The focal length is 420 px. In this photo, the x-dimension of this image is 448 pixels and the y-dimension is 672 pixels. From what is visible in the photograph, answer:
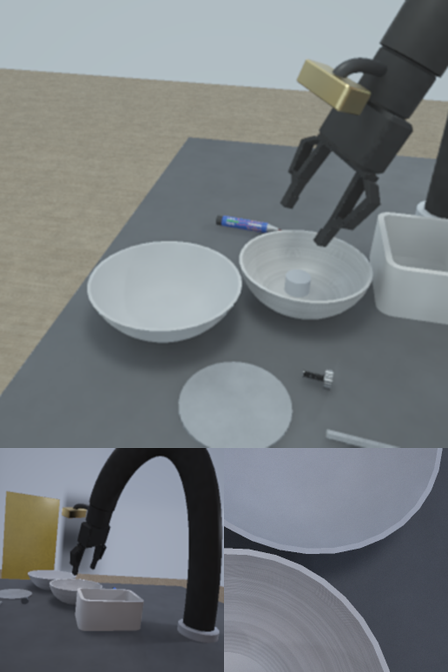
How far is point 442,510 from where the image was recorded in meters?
0.31

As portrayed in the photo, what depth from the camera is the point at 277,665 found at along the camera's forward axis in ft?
0.79

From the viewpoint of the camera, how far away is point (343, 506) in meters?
0.27

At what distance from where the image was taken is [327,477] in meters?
0.28
